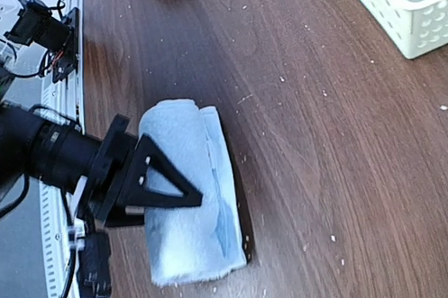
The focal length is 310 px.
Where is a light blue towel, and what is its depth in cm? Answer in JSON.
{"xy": [194, 243], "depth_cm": 25.8}
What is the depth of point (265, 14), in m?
0.308
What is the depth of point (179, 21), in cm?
38.6
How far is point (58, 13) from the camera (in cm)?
61.2
